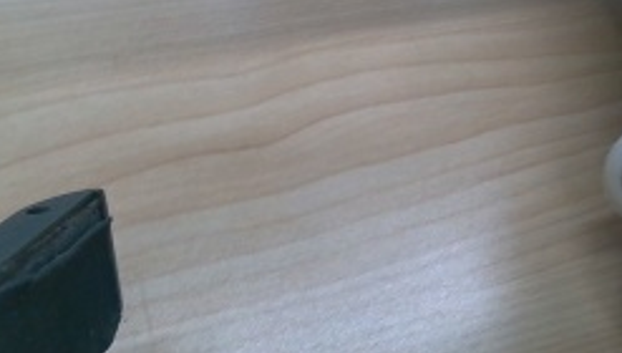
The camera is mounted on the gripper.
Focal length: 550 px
Point <464, 3> or point <273, 321>: which one is farther away from the camera? Answer in a sentence.
Of the two, point <464, 3> and point <273, 321>, the farther is point <464, 3>.
What distance separates point <467, 162> from the camera? Answer in a sentence.
From where the picture was taken, point <467, 162> is about 15.2 cm away.
Point <449, 109> — depth? Answer in a sentence.
Point <449, 109> sits 16.4 cm from the camera.
the depth at point <560, 240>? Answer in a sentence.
Seen from the camera, point <560, 240> lies at a depth of 13.9 cm.
How far is point <356, 213> away from point <467, 162>? Answer in a sentence.
The vector from point <356, 213> to point <467, 162> has a length of 3.7 cm.
Work out how far point <154, 86> is from the camera's viewpoint. Answer in a sentence.
Point <154, 86> sits 15.9 cm from the camera.
What's the distance to point <356, 213> from the camera position? Answer in a sentence.
Seen from the camera, point <356, 213> lies at a depth of 13.9 cm.
